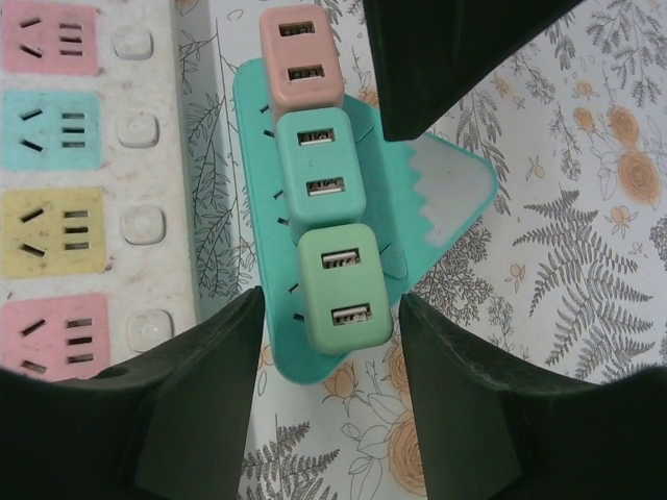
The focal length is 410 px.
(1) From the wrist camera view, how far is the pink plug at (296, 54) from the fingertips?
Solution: 88 millimeters
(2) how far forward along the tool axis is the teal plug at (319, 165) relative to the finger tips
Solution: 27 millimeters
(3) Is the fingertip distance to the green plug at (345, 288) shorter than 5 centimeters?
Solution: yes
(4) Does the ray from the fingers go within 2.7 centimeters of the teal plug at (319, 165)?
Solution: no
